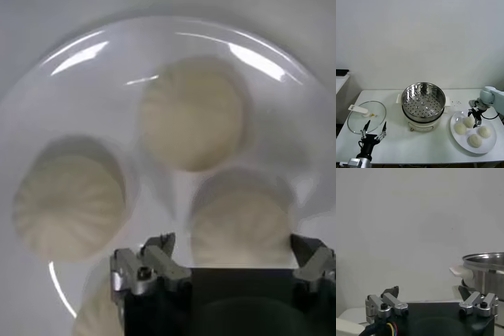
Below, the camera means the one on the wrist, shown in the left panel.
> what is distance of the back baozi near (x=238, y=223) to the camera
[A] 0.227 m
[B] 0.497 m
A
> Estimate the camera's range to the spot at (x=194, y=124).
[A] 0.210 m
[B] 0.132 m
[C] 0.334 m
A
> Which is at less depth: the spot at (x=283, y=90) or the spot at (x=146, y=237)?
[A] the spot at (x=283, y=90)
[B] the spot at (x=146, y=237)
A
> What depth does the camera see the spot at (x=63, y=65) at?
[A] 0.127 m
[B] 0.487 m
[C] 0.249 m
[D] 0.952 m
C
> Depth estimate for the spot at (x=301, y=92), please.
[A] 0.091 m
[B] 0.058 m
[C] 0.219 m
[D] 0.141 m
C
